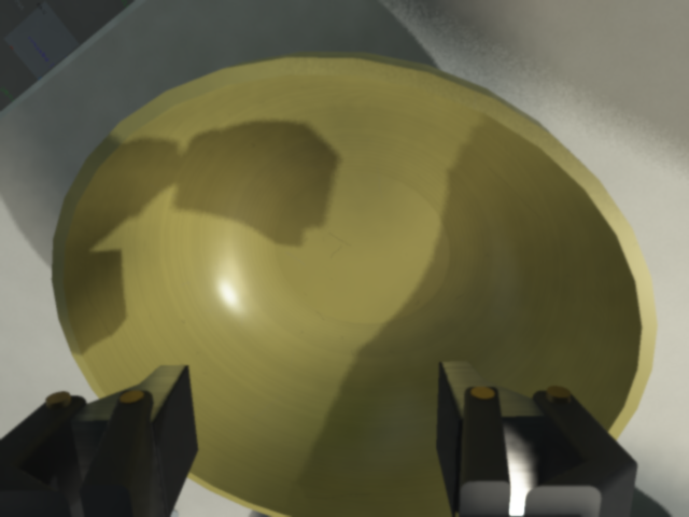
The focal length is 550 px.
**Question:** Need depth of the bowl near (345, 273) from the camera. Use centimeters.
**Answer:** 18.4 centimeters

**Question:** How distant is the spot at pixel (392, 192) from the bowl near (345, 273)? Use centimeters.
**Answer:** 3.4 centimeters

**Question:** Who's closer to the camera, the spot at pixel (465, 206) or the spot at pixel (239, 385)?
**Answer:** the spot at pixel (465, 206)

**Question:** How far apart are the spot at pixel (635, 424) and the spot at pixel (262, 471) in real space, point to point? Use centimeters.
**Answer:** 13.8 centimeters

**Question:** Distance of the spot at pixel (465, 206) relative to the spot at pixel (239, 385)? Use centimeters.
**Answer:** 9.8 centimeters

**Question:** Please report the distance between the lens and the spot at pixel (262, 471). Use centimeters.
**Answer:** 18.3 centimeters

